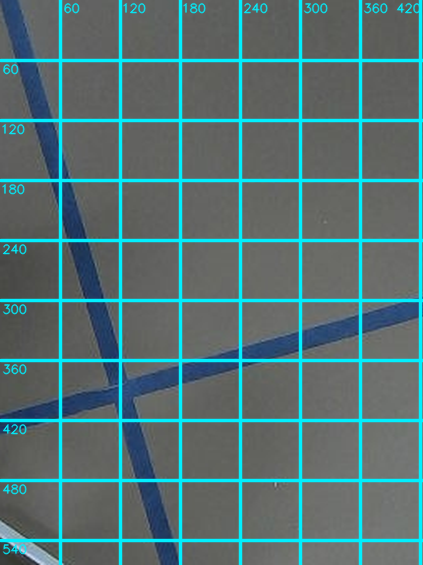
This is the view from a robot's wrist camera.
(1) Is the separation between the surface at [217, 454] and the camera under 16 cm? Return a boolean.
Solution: false
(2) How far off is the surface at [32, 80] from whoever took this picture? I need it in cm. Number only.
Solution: 39.4
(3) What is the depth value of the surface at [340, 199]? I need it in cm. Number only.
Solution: 39.1
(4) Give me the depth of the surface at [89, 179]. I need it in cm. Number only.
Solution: 39.2
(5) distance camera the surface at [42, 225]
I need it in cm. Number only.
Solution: 39.1
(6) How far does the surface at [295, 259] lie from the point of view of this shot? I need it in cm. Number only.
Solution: 39.0
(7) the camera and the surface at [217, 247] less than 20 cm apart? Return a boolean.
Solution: false
